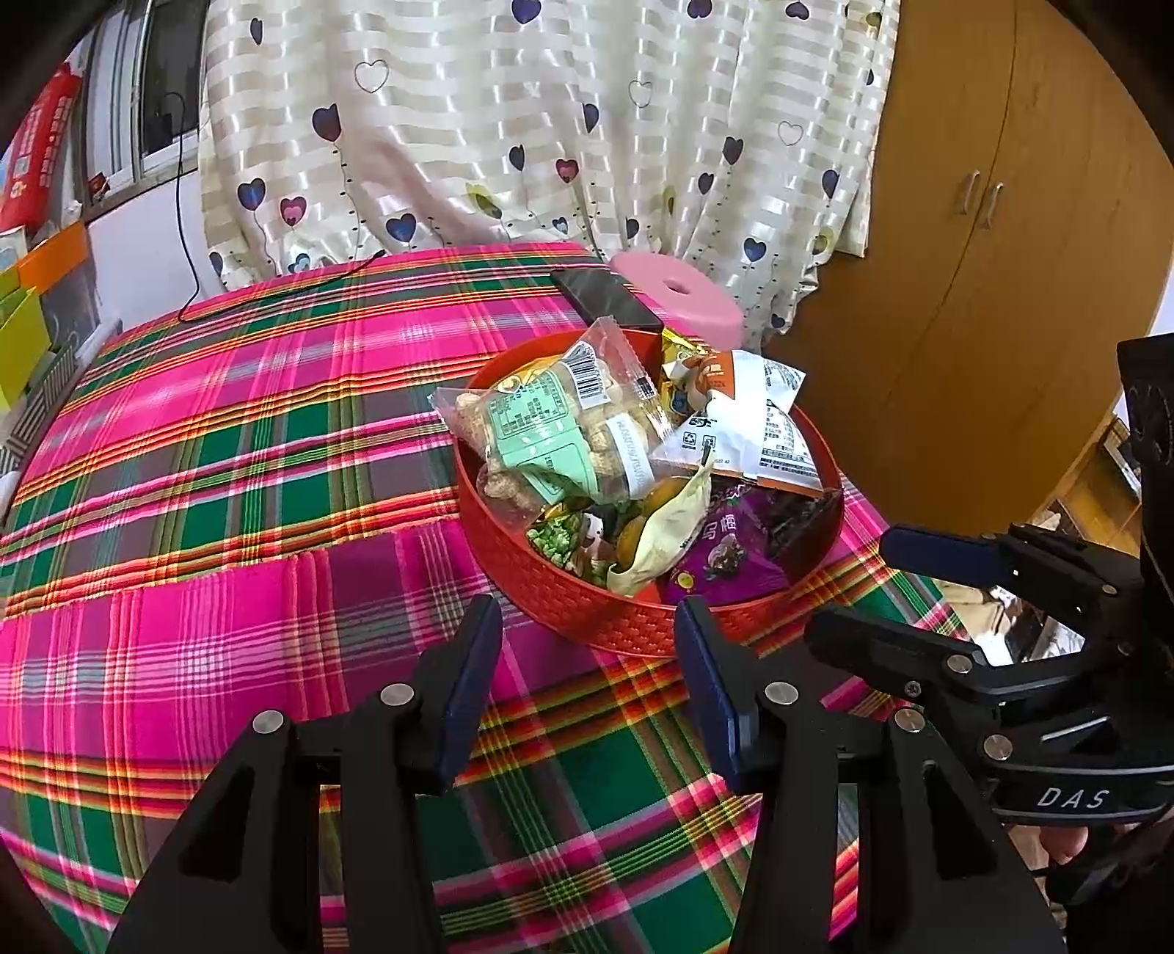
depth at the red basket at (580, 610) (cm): 17.5
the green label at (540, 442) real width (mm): 32
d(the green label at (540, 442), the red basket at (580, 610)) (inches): 2.7
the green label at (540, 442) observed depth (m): 0.171
